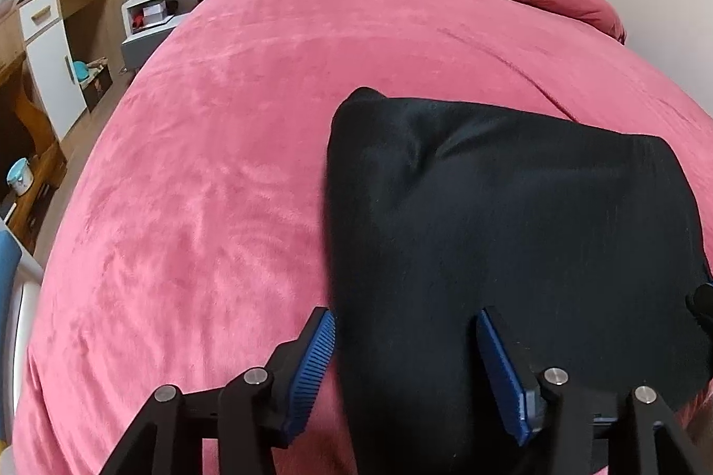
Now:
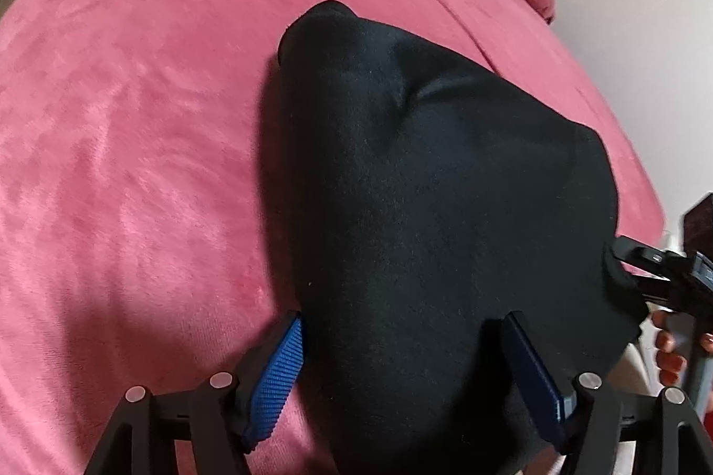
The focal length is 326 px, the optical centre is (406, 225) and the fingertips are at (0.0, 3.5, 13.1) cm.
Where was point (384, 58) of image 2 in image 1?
[399, 129]
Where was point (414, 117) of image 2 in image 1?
[431, 173]
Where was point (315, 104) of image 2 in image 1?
[343, 181]
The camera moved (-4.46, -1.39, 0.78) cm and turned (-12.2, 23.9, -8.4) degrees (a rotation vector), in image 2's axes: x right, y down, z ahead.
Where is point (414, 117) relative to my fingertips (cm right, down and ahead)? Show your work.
Match in image 1: (431, 173)
Lens distortion: small
Corrected for the turn = (431, 173) rotated by (12.2, -23.9, 8.4) degrees = (302, 86)
Disparity in x = 302 - 414 = -112 px
Pixels from centre = 302 - 406 = -104 px
Depth = (focal length * move right - pixels from centre * move ahead) / disparity = (326 * (-4.46) - (-104) * 0.78) / (-112) = (-1453.96 - (-81.12)) / (-112) = -1372.84 / (-112) = 12.3 cm
Right of the camera ~ 0.3 cm
Down from the camera ~ -4.2 cm
Offset = (right, down, depth) - fingertips = (0.3, -4.2, 12.3) - (0.0, 3.5, 13.1) = (0.3, -7.7, -0.8) cm
Between the fingers? no
